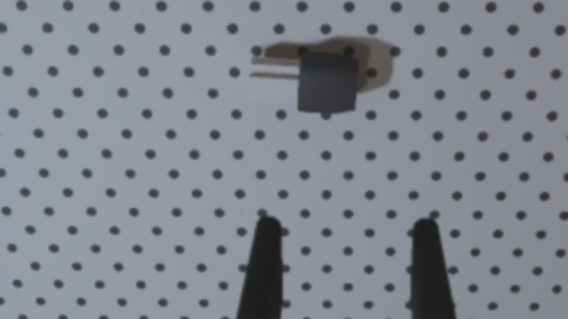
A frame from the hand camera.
**How far to the side of the end effector does the plug lie?**
left: 0.5 in

**Range to the plug?
Options: 9.4 in | 3.4 in | 2.1 in | 5.7 in**
9.4 in

**Where is point 382,95 left-right relative to the gripper fingers, and how far?**
right: 0.4 in

**In this image, how far are the gripper's fingertips from point 110,215?
Options: 4.3 in | 2.9 in | 6.4 in**
6.4 in

**Ignoring left-right and up-down, how far ahead of the fingers along the gripper's axis is point 382,95?
Options: 4.9 in | 10.0 in | 7.0 in | 14.2 in**
4.9 in

